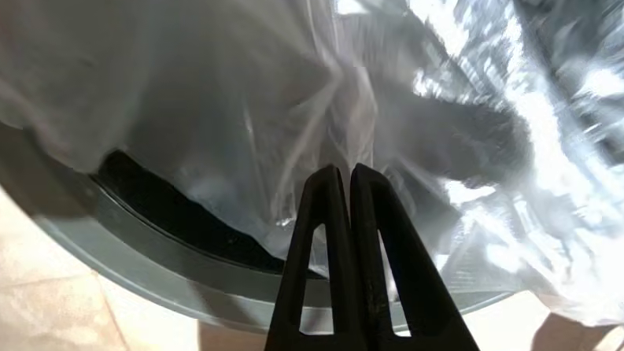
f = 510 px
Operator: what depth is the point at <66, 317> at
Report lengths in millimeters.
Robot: It's 564 millimeters away.
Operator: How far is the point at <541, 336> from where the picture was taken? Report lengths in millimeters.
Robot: I'd say 758 millimeters.
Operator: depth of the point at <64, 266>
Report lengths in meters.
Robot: It's roughly 0.53 meters from the lens.
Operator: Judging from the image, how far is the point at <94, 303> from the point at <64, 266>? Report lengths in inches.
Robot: It's about 2 inches.
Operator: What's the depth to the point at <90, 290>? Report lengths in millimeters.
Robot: That's 554 millimeters.
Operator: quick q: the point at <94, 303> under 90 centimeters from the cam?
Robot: yes
